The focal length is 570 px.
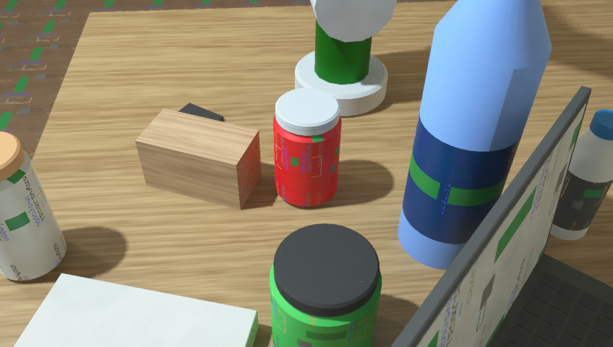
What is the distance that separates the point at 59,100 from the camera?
29.97 inches

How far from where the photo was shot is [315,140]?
0.555 m

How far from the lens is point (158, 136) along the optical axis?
1.987ft

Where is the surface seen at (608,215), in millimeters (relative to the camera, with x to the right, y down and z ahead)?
(330, 46, 619)

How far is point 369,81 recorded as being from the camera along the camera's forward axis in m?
0.742

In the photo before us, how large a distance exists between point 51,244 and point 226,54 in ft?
1.372

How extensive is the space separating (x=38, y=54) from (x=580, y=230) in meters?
2.040

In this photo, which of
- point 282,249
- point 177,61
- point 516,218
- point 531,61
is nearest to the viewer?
point 516,218

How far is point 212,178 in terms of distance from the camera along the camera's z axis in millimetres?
599

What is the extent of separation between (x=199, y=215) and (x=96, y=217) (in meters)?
0.109

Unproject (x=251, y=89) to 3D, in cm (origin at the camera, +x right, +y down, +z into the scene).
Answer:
(-7.7, -11.7, 78.7)

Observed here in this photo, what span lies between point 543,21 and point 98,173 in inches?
19.48

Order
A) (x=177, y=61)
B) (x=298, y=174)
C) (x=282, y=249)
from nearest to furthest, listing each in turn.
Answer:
(x=282, y=249) → (x=298, y=174) → (x=177, y=61)

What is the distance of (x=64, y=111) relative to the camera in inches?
29.29

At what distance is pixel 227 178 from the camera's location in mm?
591

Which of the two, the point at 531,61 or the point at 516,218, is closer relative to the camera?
the point at 516,218

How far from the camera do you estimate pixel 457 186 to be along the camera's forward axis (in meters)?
0.486

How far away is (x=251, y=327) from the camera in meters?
0.483

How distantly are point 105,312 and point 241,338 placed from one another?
0.122 metres

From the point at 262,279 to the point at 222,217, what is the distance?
9.3 cm

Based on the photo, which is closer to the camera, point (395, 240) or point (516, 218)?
point (516, 218)

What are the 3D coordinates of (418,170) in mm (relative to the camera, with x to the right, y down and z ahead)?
(101, -3, 508)
